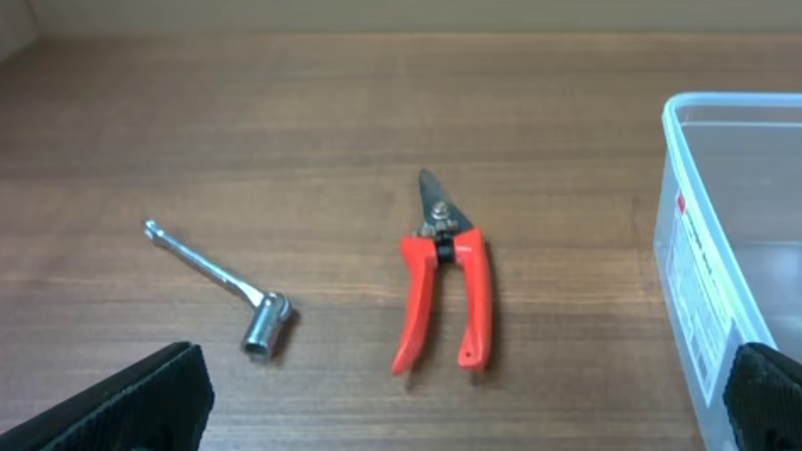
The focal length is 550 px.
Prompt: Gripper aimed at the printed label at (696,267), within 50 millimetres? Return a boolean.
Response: False

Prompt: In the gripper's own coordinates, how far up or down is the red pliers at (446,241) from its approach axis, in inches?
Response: In the gripper's own frame, the vertical correction needed to align with the red pliers at (446,241) is 4.5 inches down.

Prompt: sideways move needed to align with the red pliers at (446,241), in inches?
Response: The side offset from the fingertips to the red pliers at (446,241) works out to 0.6 inches left.

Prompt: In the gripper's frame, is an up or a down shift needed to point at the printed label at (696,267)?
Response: To aim directly at the printed label at (696,267), the end effector must shift, in its own frame, down.

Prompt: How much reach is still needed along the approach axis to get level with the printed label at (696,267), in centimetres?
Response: For the fingertips to be even with the printed label at (696,267), the arm must advance 11.1 centimetres.

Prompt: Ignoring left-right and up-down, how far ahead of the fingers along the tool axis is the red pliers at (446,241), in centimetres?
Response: Along the gripper's pointing direction, the red pliers at (446,241) lies ahead of the fingertips by 21.6 centimetres.

